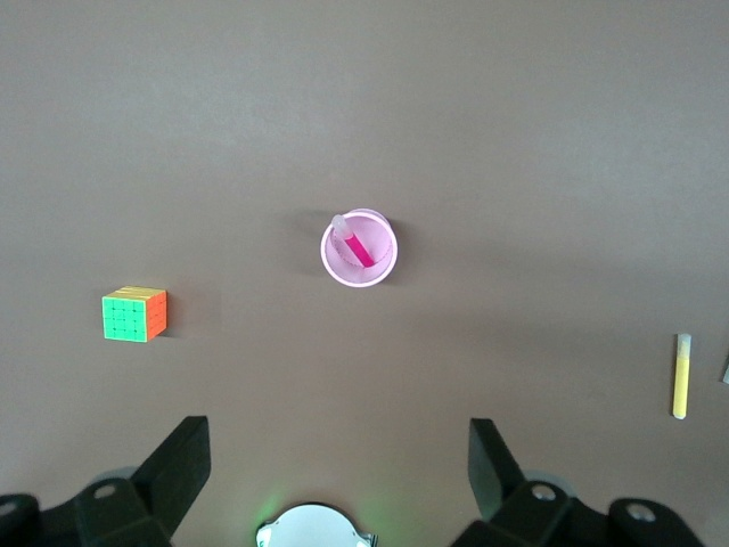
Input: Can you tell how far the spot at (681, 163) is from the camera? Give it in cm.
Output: Somewhere near 57.7 cm.
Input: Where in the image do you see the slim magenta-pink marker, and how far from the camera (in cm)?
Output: (355, 246), 55.1 cm
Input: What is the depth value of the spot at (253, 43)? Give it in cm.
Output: It's 56.4 cm away.
